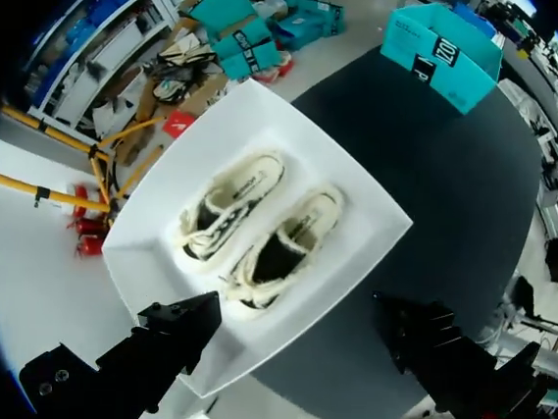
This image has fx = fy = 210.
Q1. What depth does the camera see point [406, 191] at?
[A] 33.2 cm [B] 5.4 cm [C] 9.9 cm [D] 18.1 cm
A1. A

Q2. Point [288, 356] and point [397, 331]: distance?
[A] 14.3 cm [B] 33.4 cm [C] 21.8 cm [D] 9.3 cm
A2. B

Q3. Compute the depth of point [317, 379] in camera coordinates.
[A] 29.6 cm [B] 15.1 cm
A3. A

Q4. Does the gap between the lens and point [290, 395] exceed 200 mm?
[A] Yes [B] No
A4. A

